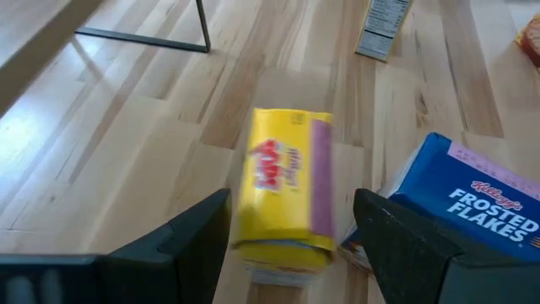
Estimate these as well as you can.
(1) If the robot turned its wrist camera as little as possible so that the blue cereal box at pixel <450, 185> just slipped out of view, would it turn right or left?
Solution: left
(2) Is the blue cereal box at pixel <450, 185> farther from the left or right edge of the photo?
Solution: left
